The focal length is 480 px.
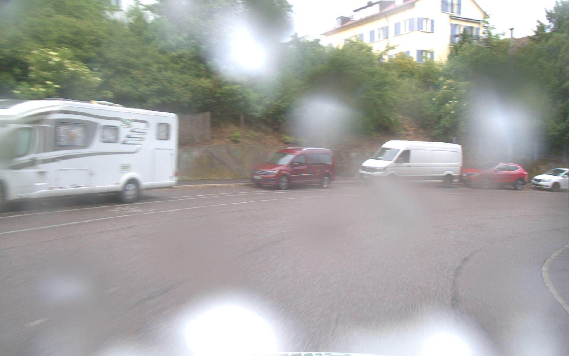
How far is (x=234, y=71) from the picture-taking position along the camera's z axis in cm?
2604

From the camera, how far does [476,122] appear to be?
1462 inches

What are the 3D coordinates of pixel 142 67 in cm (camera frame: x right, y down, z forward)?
(-694, -482, 2259)

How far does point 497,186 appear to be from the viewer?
31.1 metres

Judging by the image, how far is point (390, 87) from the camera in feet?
110

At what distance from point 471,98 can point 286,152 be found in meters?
17.4

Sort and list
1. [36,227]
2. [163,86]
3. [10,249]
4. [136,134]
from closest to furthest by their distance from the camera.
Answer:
[10,249] → [36,227] → [136,134] → [163,86]

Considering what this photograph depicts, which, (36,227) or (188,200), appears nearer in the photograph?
(36,227)

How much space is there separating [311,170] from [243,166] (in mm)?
4440

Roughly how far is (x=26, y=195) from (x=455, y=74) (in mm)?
33273

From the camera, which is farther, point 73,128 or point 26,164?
point 73,128

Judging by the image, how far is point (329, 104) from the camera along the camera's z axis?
1196 inches

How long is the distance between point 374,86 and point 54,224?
969 inches

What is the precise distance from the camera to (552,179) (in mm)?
31068

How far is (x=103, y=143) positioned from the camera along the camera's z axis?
530 inches

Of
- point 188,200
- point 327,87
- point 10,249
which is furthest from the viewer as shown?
point 327,87

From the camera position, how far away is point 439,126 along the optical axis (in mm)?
35708

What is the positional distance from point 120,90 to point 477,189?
2044 centimetres

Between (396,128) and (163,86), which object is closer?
(163,86)

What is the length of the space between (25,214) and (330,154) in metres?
15.4

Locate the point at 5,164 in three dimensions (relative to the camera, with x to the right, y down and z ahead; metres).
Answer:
(-6.55, -0.23, 11.06)

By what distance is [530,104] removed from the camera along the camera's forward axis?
117 feet

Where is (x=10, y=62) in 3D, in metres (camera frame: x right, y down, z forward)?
(-11.02, -4.23, 18.89)
